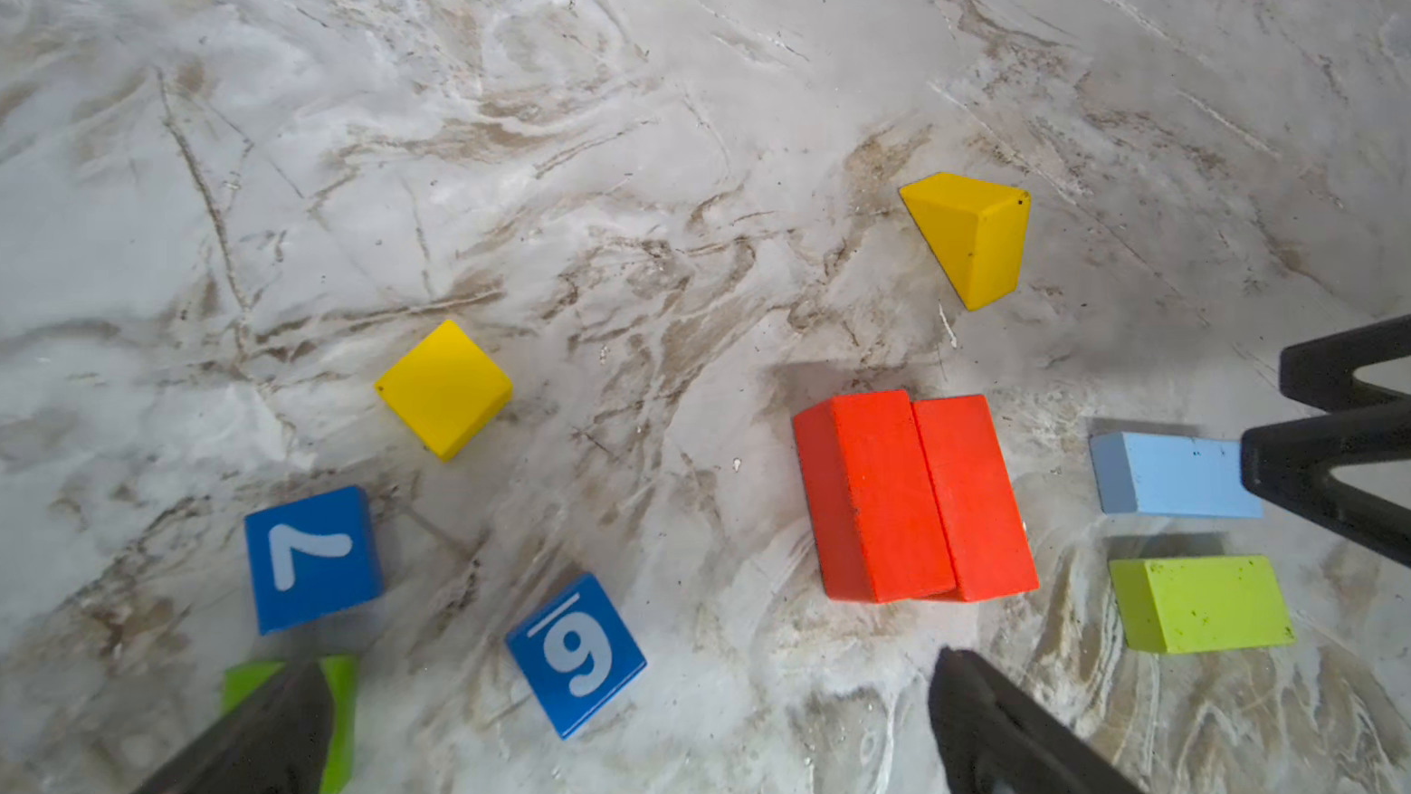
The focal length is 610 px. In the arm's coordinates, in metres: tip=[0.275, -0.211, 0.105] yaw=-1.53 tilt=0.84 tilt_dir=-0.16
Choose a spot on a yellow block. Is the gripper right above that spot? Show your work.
Yellow block: at (969, 237)
Spot straight below the gripper: (563, 653)
Error right in the picture ≈ 0.156 m
Error up in the picture ≈ 0.138 m
Picture right, in the arm's axes = (cos(yaw), sin(yaw)) = (cos(-1.53), sin(-1.53)) = (0.041, -0.999)
Picture up, in the arm's axes = (-sin(yaw), cos(yaw)) = (0.999, 0.041)
Move = error right × picture right + error up × picture up = 0.156 × (0.041, -0.999) + 0.138 × (0.999, 0.041) = (0.144, -0.150) m
Goal = tip + move = (0.275, -0.211) + (0.144, -0.150) = (0.419, -0.361) m
Distance to move = √(0.144² + (-0.150)²) = 0.208 m
Lined up (within 0.02 m)? 0.208 ≥ 0.02, so no
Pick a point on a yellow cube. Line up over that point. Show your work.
Yellow cube: at (443, 390)
Spot straight below the gripper: (563, 653)
Error right in the picture ≈ -0.039 m
Error up in the picture ≈ 0.069 m
Picture right, in the arm's axes = (cos(yaw), sin(yaw)) = (cos(-1.53), sin(-1.53)) = (0.041, -0.999)
Picture up, in the arm's axes = (-sin(yaw), cos(yaw)) = (0.999, 0.041)
Move = error right × picture right + error up × picture up = -0.039 × (0.041, -0.999) + 0.069 × (0.999, 0.041) = (0.067, 0.042) m
Goal = tip + move = (0.275, -0.211) + (0.067, 0.042) = (0.342, -0.169) m
Distance to move = √(0.067² + 0.042²) = 0.079 m
Lined up to begin with (within 0.02 m)? 0.079 ≥ 0.02, so no
